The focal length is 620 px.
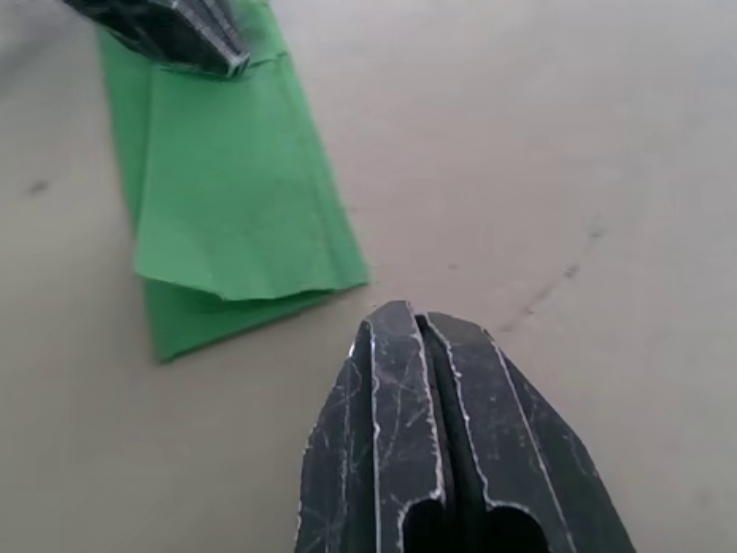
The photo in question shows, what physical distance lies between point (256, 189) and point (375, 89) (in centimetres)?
4.3

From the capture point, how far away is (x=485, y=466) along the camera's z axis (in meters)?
0.063

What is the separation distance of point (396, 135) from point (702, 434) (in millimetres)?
86

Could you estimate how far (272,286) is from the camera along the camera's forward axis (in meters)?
0.119

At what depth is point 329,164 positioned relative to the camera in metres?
0.137

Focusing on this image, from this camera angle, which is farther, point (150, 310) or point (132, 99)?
point (132, 99)

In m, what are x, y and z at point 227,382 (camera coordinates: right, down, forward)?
(-0.025, 0.018, 0.111)

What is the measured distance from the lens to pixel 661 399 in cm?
10.1

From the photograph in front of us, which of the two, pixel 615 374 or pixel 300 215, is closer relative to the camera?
pixel 615 374

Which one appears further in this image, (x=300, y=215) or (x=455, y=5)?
(x=455, y=5)

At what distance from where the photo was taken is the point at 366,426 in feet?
0.224

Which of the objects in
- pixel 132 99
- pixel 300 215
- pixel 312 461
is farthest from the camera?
pixel 132 99

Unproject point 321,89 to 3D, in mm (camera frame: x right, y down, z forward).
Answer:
(-11, -46, 152)

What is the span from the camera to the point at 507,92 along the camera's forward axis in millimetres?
147

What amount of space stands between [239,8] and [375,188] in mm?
78

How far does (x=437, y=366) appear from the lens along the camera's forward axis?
0.078 metres

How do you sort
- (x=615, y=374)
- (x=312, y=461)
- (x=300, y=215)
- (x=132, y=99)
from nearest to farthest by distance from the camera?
(x=312, y=461)
(x=615, y=374)
(x=300, y=215)
(x=132, y=99)

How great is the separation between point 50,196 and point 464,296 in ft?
0.320

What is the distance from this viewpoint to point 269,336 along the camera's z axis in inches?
4.56

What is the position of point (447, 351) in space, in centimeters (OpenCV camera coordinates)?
(1.0, 1.0, 8.0)

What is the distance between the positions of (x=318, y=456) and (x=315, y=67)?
4.54 inches

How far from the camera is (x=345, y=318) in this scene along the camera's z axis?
11.6cm
